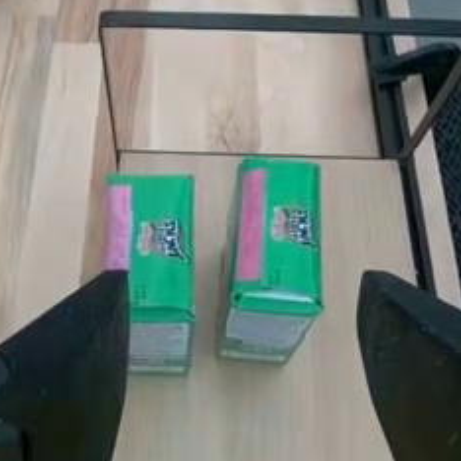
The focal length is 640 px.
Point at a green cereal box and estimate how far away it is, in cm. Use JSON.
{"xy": [278, 284], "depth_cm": 27.6}
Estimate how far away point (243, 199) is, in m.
0.30
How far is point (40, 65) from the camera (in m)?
0.54
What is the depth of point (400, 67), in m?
0.51
